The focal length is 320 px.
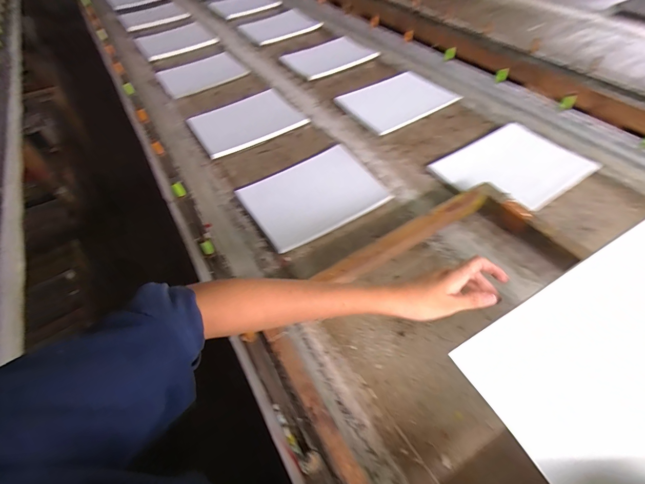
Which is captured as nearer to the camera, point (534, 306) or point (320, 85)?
point (534, 306)

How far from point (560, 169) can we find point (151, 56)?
1.339 meters

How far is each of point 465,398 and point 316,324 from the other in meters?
0.233

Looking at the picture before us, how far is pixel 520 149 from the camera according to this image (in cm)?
72.6

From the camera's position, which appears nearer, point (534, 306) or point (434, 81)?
point (534, 306)

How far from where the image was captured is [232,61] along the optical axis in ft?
3.867

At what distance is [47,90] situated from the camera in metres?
2.018

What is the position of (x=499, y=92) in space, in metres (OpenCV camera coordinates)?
(0.481, -0.407, 0.883)

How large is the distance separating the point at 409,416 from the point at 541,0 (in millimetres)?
1872

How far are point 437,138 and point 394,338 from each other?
1.770ft

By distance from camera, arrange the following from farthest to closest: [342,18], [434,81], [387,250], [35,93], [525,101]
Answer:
[35,93] > [342,18] > [434,81] > [525,101] > [387,250]

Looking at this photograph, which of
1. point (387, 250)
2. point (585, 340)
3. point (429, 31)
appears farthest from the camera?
point (429, 31)

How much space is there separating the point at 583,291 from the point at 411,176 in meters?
0.449

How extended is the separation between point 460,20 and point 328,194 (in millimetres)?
1118

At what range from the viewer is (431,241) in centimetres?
61.3

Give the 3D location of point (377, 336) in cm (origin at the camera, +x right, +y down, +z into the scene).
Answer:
(8.5, 14.7, 50.5)

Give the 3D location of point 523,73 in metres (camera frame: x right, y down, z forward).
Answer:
(0.716, -0.602, 1.157)

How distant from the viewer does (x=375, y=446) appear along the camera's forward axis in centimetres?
41.6

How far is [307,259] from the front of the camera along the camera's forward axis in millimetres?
601

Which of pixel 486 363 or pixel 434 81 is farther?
pixel 434 81

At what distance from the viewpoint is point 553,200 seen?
25.44 inches

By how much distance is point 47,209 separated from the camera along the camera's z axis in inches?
51.97

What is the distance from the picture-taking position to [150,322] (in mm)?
271
